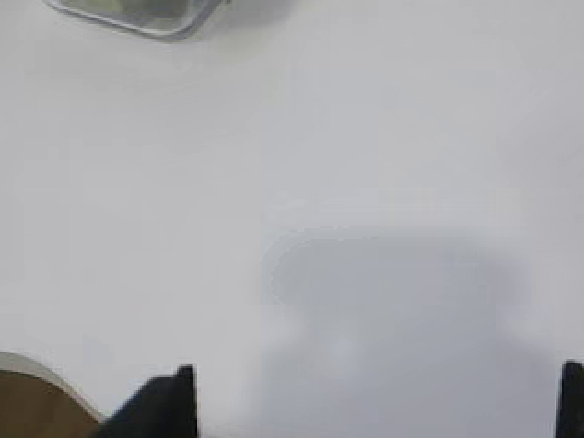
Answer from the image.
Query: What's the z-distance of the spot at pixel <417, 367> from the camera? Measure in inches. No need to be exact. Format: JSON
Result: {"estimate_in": 13}
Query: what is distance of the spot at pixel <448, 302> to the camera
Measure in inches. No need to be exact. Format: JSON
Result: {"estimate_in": 14}
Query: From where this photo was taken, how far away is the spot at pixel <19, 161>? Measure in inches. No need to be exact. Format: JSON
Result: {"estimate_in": 16}
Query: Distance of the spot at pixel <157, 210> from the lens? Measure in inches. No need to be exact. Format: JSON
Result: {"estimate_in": 15}
